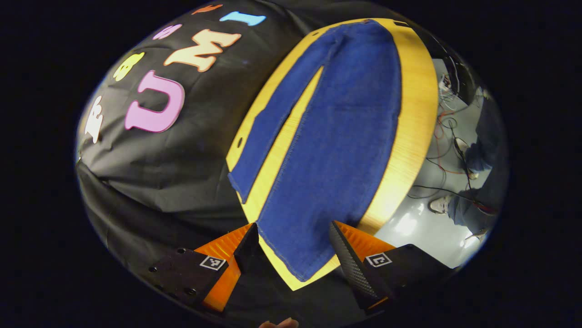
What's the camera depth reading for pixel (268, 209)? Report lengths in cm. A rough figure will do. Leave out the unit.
31
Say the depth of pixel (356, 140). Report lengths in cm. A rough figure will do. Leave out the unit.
19
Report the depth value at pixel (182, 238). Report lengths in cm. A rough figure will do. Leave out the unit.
50
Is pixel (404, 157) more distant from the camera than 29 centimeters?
No.
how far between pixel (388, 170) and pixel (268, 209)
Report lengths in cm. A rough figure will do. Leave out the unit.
26
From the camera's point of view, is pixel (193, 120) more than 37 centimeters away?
Yes.
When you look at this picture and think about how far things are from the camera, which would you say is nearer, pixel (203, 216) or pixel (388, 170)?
pixel (388, 170)
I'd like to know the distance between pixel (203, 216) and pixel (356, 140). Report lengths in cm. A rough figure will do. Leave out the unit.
90
